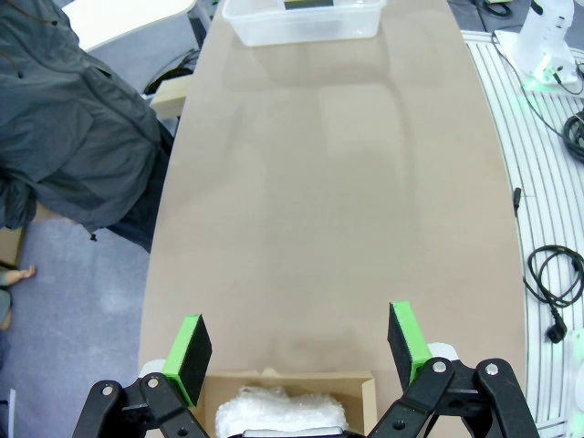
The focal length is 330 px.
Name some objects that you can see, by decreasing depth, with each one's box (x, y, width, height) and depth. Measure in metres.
clear plastic container: [223, 0, 164, 47]; 0.568 m
dark gray jacket: [0, 0, 160, 231]; 0.522 m
coiled black power cord: [524, 245, 60, 98]; 0.454 m
open cardboard box: [193, 370, 184, 68]; 0.405 m
white bubble wrap: [215, 387, 133, 51]; 0.350 m

